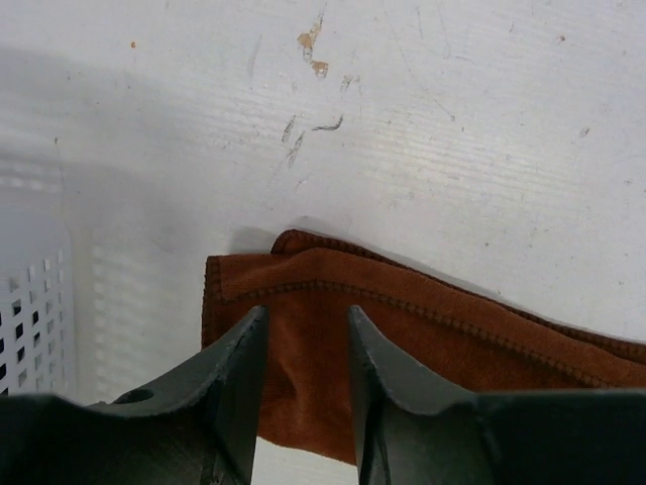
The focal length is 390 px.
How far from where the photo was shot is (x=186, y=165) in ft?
0.669

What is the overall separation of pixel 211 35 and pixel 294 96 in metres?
0.049

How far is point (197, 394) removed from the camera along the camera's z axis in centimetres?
7.1

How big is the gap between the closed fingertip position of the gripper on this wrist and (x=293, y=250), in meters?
0.065

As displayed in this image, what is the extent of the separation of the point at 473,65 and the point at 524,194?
2.71 inches

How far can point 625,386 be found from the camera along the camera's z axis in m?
0.208

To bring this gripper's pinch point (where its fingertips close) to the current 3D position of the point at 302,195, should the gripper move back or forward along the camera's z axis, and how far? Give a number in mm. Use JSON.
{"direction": "forward", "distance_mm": 57}

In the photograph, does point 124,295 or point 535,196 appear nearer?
point 535,196

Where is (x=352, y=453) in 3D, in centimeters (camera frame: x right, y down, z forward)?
(1.3, 12.0, 22.6)

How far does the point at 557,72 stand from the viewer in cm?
18.7

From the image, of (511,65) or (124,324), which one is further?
(124,324)

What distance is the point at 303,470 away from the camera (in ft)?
0.789

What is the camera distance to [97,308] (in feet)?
0.733

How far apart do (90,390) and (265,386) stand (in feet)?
0.361

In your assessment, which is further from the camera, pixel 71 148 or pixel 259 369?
pixel 71 148

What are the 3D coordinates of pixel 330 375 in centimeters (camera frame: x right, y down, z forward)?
(0.1, 7.2, 21.8)

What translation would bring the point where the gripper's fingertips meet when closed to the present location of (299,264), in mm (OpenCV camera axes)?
(-7, -15, 51)

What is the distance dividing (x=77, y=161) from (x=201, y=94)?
76 millimetres

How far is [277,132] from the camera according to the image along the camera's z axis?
199 mm

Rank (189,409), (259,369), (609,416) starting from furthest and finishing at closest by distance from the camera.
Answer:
1. (259,369)
2. (189,409)
3. (609,416)

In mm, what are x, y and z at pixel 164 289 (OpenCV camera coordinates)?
(-93, 24, 219)

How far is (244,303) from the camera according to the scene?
202 millimetres

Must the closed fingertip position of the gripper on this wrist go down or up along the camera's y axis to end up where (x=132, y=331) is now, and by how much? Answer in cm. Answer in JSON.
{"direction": "down", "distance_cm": 2.5}

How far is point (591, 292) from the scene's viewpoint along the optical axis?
0.210 m

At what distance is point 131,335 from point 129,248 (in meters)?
0.052

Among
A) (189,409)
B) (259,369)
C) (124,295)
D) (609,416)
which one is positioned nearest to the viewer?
(609,416)

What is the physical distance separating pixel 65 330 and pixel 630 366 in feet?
0.992
